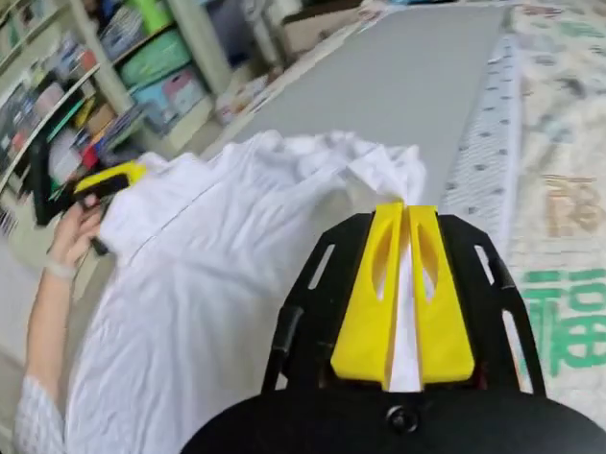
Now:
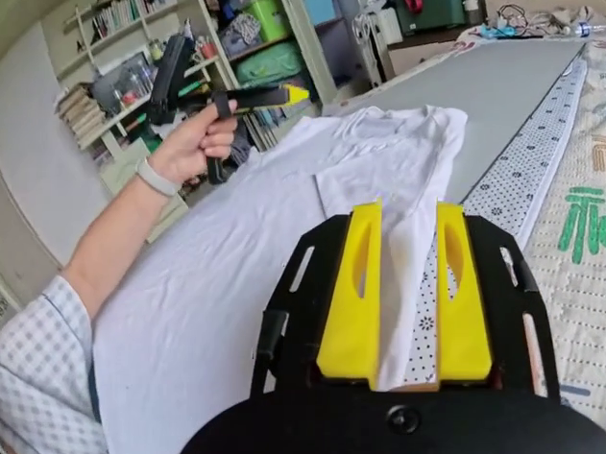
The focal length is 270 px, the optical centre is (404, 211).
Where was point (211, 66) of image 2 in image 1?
[92, 78]
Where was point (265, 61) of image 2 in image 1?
[150, 57]
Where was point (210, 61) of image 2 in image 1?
[91, 73]
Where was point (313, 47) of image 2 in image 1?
[201, 31]
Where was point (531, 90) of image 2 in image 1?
[459, 95]
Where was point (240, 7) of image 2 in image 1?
out of view
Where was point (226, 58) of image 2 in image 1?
[108, 63]
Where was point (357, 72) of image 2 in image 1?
[252, 50]
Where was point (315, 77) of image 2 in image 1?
[204, 65]
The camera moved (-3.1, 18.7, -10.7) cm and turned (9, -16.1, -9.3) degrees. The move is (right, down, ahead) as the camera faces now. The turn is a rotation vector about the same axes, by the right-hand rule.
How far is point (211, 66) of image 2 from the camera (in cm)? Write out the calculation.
Same point in image 1: (92, 78)
Lens distortion: too large to triangulate
Estimated depth ≈ 205.9 cm
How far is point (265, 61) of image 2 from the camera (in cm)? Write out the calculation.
Same point in image 1: (150, 57)
Lens distortion: too large to triangulate
Estimated depth ≈ 239.1 cm
